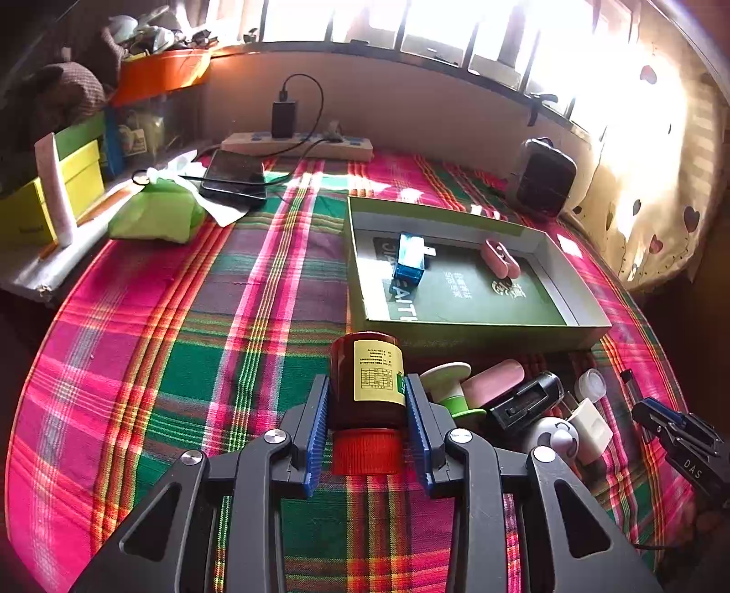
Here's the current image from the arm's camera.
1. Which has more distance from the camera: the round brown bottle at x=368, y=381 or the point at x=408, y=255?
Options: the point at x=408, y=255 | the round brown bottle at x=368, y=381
the point at x=408, y=255
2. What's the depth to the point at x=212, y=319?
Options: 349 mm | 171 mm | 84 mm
171 mm
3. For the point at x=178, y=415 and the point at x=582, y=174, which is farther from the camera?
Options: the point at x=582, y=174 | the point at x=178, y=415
the point at x=582, y=174
